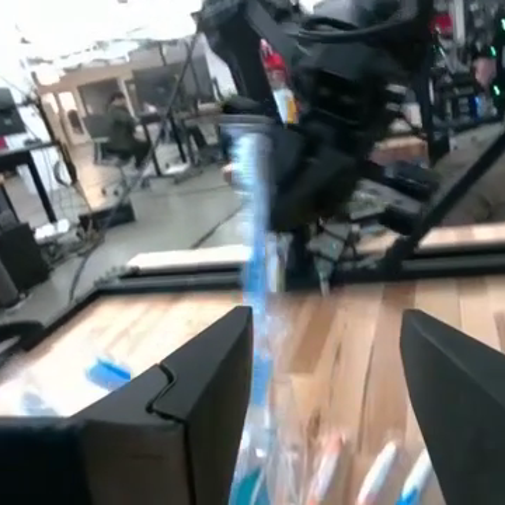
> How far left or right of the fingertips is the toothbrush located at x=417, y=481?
8.5cm to the right
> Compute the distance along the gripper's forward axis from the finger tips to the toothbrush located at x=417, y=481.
Roughly 16.6cm
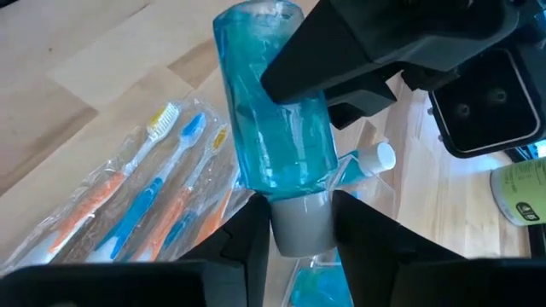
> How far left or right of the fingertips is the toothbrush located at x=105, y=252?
11.6cm to the left
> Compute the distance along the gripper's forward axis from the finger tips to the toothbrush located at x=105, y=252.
Roughly 3.9cm
